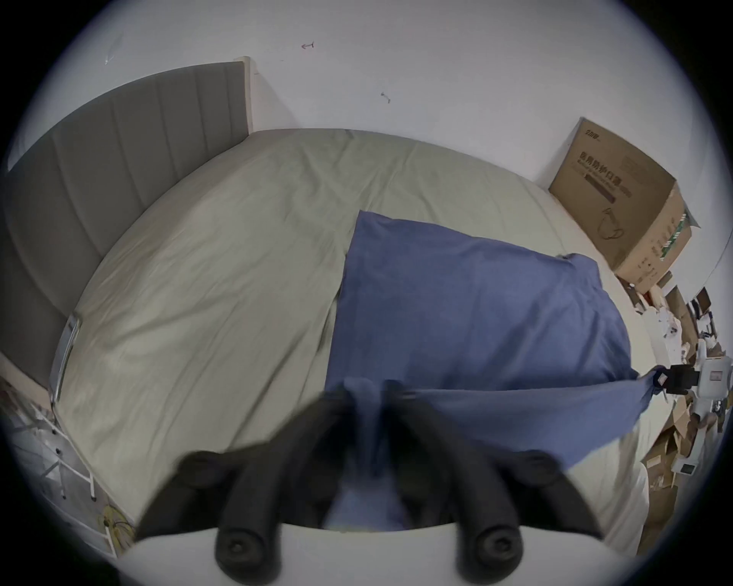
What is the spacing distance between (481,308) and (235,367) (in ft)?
0.939

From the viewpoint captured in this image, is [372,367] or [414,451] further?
[372,367]

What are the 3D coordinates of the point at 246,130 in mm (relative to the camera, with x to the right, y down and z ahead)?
(-508, -694, 654)

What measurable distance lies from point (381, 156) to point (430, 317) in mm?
513

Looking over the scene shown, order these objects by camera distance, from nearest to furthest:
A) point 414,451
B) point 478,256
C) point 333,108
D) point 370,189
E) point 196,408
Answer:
1. point 414,451
2. point 196,408
3. point 478,256
4. point 370,189
5. point 333,108

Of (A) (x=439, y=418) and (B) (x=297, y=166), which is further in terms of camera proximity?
(B) (x=297, y=166)

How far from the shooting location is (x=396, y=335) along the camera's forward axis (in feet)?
0.711

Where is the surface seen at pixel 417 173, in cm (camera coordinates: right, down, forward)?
(13.0, -30.8, 48.8)

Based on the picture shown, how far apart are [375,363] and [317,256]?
0.152 m

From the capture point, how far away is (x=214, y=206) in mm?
324

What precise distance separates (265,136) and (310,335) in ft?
2.817

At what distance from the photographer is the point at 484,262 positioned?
30.8 cm

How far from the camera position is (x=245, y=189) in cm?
36.4

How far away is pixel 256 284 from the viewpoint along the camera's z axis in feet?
0.765

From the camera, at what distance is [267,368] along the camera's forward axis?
0.588 ft

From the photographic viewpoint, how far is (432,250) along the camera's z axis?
0.304 m

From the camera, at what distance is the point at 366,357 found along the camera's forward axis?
199 mm

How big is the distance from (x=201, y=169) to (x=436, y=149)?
819 mm

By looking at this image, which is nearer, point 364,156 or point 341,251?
point 341,251

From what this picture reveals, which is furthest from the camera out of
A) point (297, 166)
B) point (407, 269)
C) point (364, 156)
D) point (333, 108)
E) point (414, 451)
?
point (333, 108)

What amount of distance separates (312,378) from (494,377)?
0.188m

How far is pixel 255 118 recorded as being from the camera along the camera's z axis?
0.671 meters

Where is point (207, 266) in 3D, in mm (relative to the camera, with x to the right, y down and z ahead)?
(-213, -37, 240)
